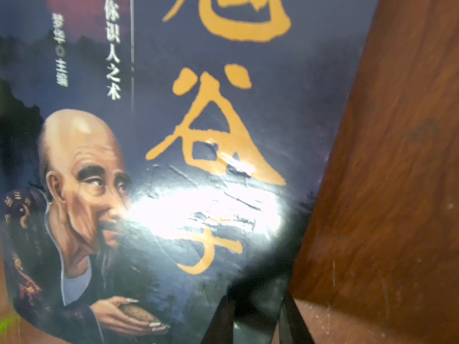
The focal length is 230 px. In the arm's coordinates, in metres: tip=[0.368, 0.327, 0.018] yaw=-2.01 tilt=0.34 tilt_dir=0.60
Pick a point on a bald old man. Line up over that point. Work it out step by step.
Bald old man: at (62, 223)
Where the gripper would land: (264, 306)
Offset right in the picture ≈ -0.100 m
Offset up in the picture ≈ 0.024 m
Picture right, in the arm's axes = (cos(yaw), sin(yaw)) = (cos(-2.01), sin(-2.01)) = (-0.425, -0.905)
Picture up, in the arm's axes = (-sin(yaw), cos(yaw)) = (0.905, -0.425)
Move = offset right * picture right + offset up * picture up = -0.100 * (-0.425, -0.905) + 0.024 * (0.905, -0.425) = (0.064, 0.080) m
Target = tip + move = (0.368, 0.327) + (0.064, 0.080) = (0.432, 0.407) m
Distance to move = sqrt(0.064^2 + 0.080^2) = 0.102 m
Lined up to begin with (within 0.02 m)? 0.102 >= 0.02, so no
